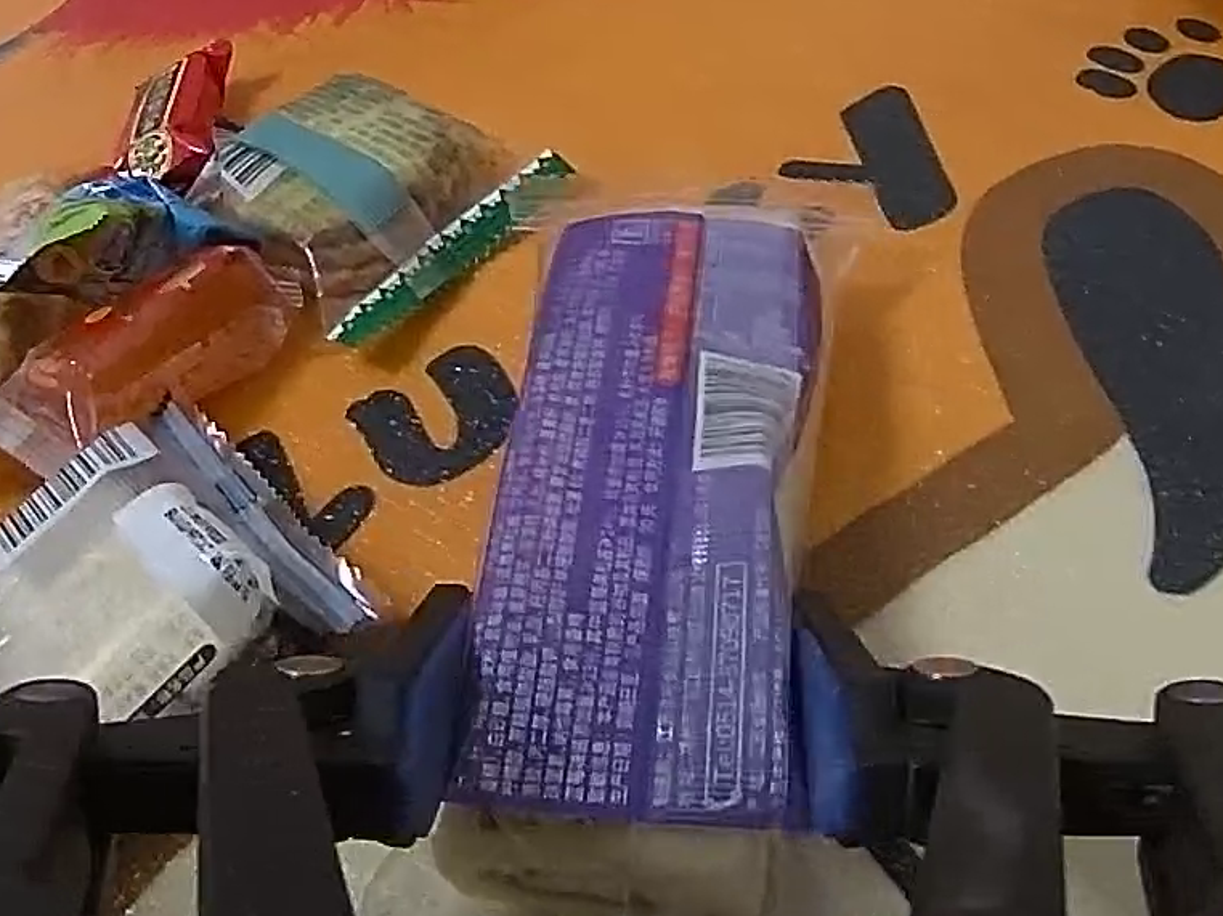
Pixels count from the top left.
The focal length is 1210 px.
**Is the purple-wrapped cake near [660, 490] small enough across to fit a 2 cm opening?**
no

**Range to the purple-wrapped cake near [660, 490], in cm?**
Somewhere near 14.0 cm.

